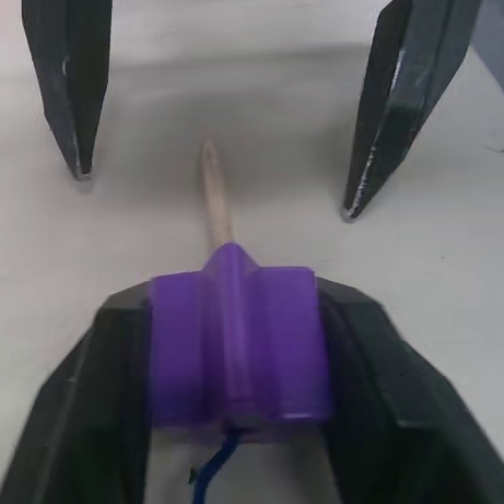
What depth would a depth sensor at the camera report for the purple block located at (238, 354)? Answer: 6.7 centimeters
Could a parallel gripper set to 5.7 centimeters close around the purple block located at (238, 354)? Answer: Yes
